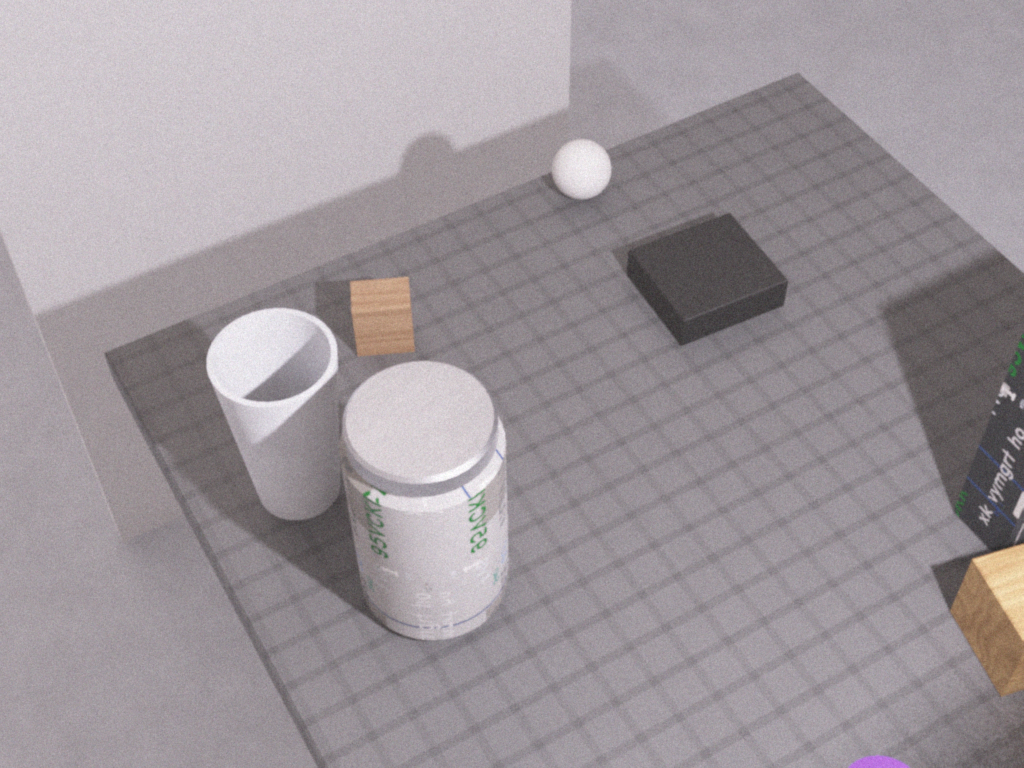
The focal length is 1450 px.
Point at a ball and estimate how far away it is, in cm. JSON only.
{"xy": [581, 169], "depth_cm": 95.7}
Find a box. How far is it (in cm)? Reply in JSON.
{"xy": [706, 278], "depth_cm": 90.5}
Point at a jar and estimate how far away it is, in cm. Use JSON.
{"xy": [427, 498], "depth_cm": 67.3}
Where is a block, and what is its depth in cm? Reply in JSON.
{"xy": [382, 316], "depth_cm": 87.4}
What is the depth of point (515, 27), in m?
1.358
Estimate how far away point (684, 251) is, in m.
0.920
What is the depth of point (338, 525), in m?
0.819
